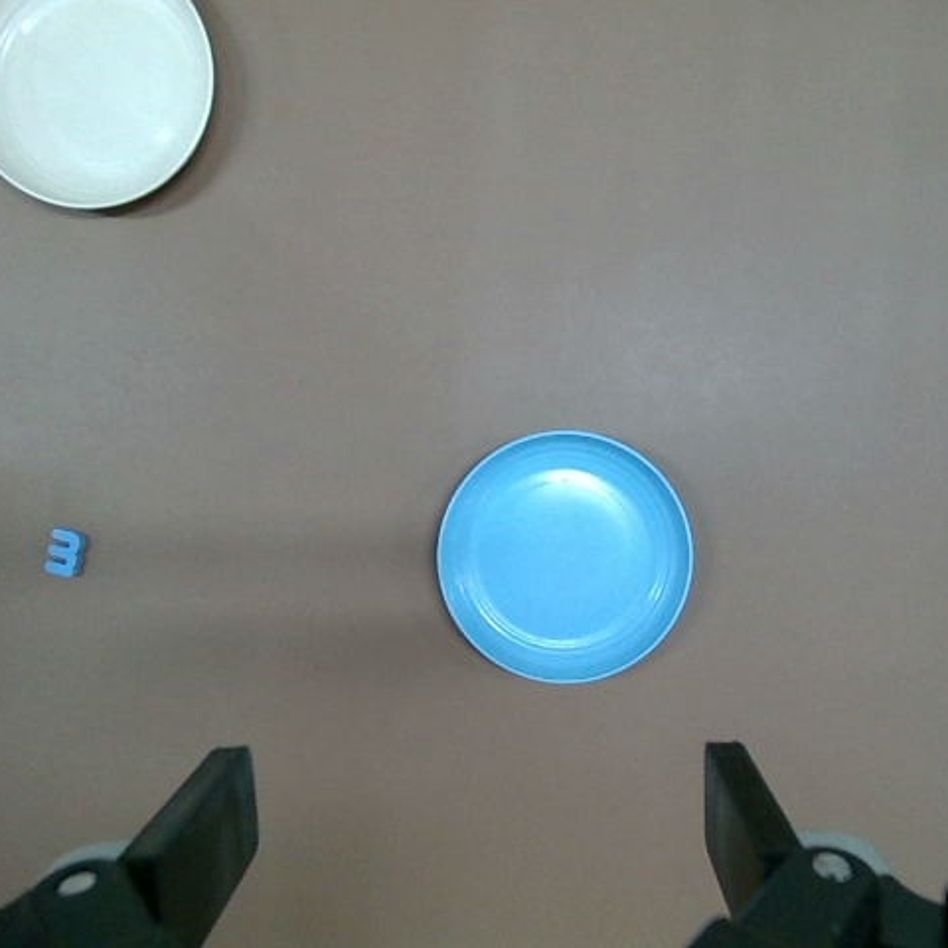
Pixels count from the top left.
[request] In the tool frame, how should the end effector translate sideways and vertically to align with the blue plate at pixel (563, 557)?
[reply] 4.0 centimeters to the right; 5.5 centimeters down
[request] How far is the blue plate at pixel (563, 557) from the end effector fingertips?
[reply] about 44.4 centimeters
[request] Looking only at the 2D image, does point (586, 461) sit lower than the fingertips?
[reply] no
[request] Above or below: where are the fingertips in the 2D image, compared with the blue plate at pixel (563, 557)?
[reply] below
